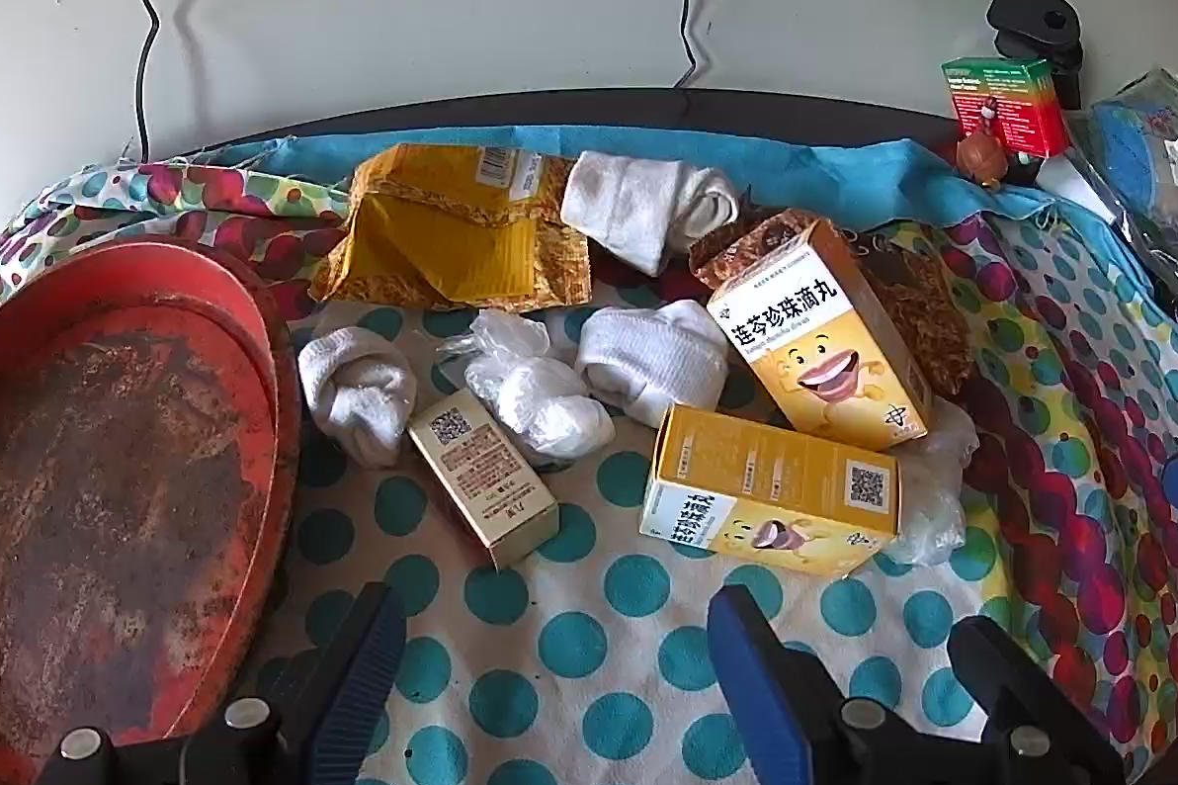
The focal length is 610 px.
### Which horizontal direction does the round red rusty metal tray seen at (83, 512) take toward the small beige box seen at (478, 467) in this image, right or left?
Right

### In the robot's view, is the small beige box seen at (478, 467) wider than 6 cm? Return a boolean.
False

